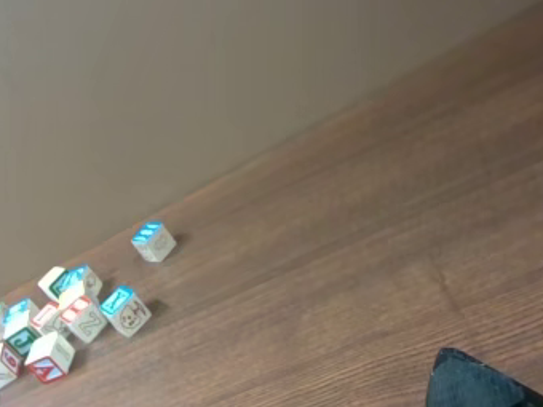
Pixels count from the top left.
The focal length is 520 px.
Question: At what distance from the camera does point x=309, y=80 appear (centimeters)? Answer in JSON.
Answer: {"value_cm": 60.1}

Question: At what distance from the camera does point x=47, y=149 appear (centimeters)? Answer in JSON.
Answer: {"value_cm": 59.2}

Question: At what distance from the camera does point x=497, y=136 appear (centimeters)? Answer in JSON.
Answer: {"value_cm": 44.1}

